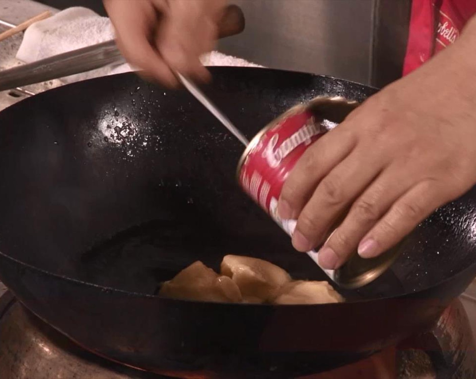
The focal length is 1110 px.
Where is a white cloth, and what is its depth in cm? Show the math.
Position in the image: (86, 35)
Edges: (25, 33), (258, 66)
Apparent span = sqrt((258 - 25)^2 + (66 - 33)^2) = 235 px
True span ≈ 20.1 cm
Depth = focal length * true span / apparent span = 1110 * 20.1 / 235 = 94.9 cm
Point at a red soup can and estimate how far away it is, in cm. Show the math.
Position in the image: (281, 162)
Edges: (276, 118), (353, 287)
Apparent span = sqrt((353 - 276)^2 + (287 - 118)^2) = 186 px
True span ≈ 9.4 cm
Depth = focal length * true span / apparent span = 1110 * 9.4 / 186 = 56.1 cm
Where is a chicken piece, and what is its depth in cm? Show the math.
Position in the image: (200, 285)
Edges: (164, 283), (239, 289)
Apparent span = sqrt((239 - 164)^2 + (289 - 283)^2) = 75 px
True span ≈ 4.3 cm
Depth = focal length * true span / apparent span = 1110 * 4.3 / 75 = 63.6 cm
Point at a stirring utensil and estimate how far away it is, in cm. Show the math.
Position in the image: (212, 108)
Edges: (176, 72), (247, 145)
Apparent span = sqrt((247 - 176)^2 + (145 - 72)^2) = 102 px
True span ≈ 6.0 cm
Depth = focal length * true span / apparent span = 1110 * 6.0 / 102 = 65.3 cm
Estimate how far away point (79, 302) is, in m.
0.525
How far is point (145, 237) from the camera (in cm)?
71.4
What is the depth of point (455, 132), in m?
0.530
